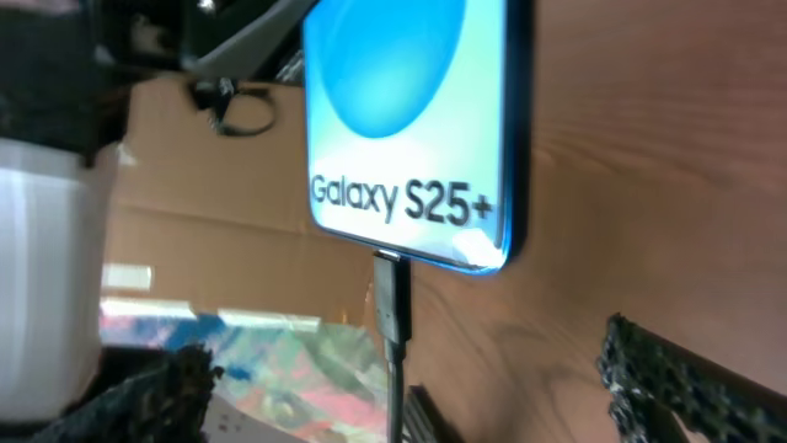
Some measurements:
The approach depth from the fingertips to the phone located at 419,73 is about 1.7 cm.
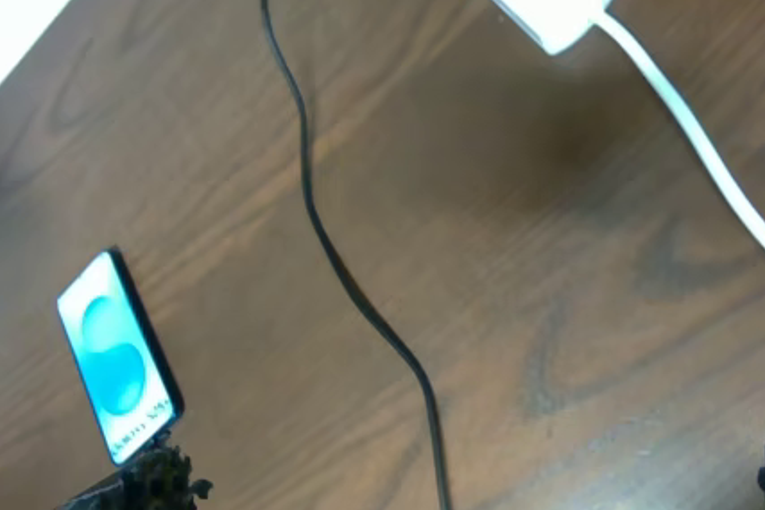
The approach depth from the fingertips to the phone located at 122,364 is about 28.9 cm.
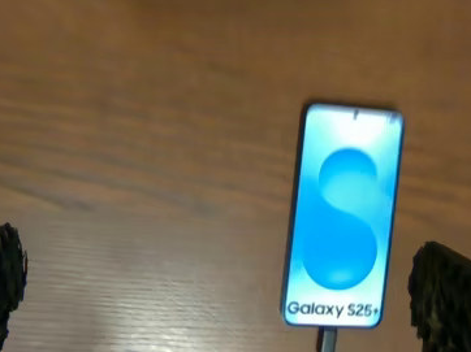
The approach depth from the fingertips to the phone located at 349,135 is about 19.3 cm.
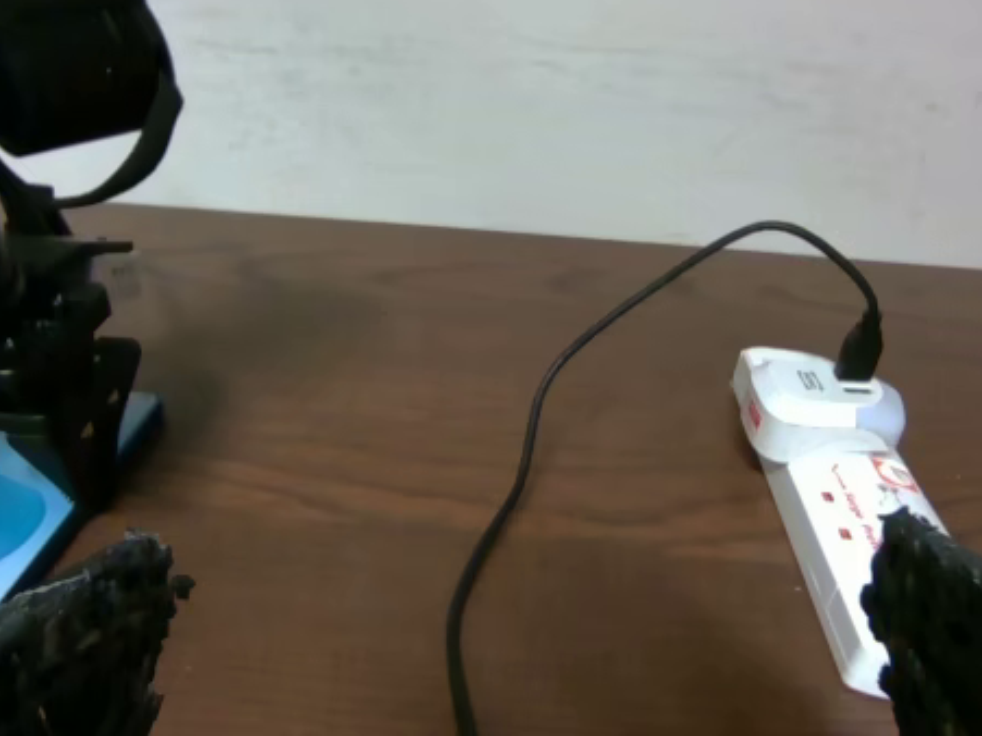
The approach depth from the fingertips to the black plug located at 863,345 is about 22.5 cm.
